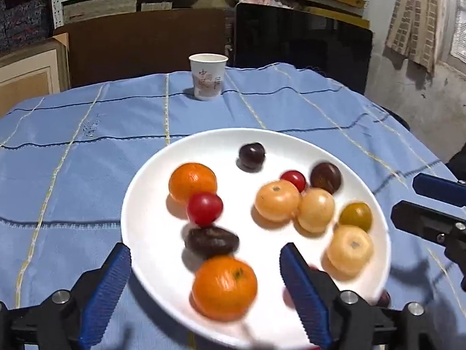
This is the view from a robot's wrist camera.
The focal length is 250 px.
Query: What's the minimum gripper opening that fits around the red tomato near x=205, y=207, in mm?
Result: 31 millimetres
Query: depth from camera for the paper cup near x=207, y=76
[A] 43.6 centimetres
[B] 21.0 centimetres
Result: [A] 43.6 centimetres
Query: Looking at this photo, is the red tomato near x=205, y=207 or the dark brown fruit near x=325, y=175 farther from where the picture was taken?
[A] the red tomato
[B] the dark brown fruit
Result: [B] the dark brown fruit
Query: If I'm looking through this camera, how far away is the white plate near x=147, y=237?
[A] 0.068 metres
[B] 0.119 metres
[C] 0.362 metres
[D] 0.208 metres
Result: [D] 0.208 metres
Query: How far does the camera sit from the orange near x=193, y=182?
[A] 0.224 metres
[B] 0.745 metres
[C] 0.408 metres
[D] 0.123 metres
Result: [A] 0.224 metres
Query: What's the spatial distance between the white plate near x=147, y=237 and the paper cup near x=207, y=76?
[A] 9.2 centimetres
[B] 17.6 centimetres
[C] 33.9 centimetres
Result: [C] 33.9 centimetres
